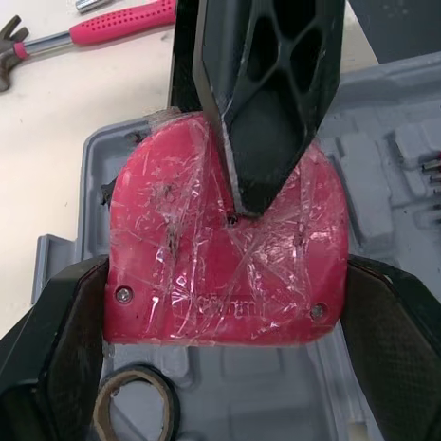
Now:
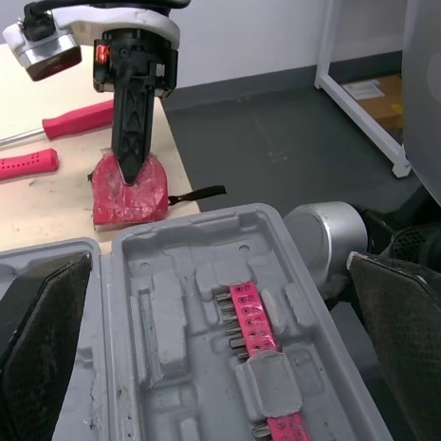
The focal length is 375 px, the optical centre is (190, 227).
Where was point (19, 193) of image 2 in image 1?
[153, 50]
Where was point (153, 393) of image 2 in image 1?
hidden
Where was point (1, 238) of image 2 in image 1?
[143, 101]
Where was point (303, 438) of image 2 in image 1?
out of view
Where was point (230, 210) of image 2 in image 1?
[439, 55]
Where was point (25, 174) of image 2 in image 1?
[154, 26]
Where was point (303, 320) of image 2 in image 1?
out of view
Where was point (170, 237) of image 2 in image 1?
[354, 94]
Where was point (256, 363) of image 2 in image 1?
out of view
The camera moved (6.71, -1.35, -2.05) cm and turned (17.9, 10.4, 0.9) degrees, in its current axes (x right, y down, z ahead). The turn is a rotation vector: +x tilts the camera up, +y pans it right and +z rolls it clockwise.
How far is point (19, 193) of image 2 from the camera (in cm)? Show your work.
In image 1: (153, 50)
Lens distortion: small
Corrected for the turn = (153, 50) rotated by (-17.9, -10.4, -0.9) degrees = (87, 176)
Parallax in x = 87 - 19 = 68 px
Pixels from centre = 87 - 190 = -103 px
Depth = (focal length × move right - pixels from centre × move ahead) / parallax = (375 × 6.71 - (-103) × (-2.05)) / 68 = (2516.25 - 211.15) / 68 = 2305.1 / 68 = 33.9 cm
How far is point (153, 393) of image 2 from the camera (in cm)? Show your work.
In image 1: hidden, so can't triangulate
Estimated depth ≈ 19.7 cm
